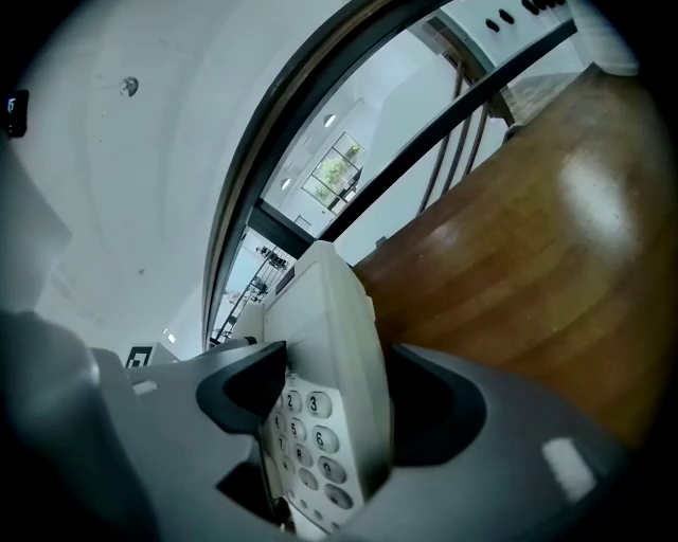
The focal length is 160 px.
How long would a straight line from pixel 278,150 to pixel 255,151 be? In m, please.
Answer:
roughly 0.047 meters
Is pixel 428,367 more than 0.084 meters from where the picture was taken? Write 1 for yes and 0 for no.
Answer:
0
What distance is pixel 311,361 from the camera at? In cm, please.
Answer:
roughly 7.8 centimeters
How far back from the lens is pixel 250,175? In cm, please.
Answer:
roughly 29.5 centimeters
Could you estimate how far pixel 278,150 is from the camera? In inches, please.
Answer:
roughly 10.5 inches
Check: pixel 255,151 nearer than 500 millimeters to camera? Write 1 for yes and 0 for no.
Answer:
1
